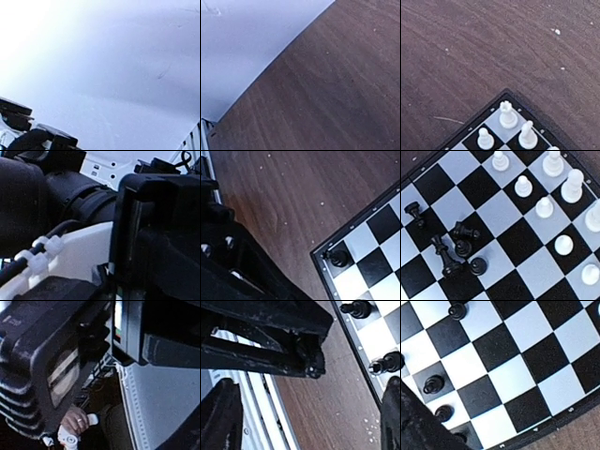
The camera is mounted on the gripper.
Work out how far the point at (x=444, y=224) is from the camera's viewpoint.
The point at (x=444, y=224) sits about 27.2 centimetres away.
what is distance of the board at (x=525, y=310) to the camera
The board at (x=525, y=310) sits about 20.8 centimetres away.
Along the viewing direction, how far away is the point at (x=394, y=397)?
The depth is 7.6 centimetres.
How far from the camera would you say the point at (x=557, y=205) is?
20.7 centimetres.
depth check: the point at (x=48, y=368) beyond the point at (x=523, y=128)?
No.
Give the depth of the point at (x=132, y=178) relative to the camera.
About 12.2 centimetres from the camera.
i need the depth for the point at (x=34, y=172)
The camera is 12.9 centimetres from the point at (x=34, y=172).
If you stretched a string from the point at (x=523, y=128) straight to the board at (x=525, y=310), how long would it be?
14.9 centimetres
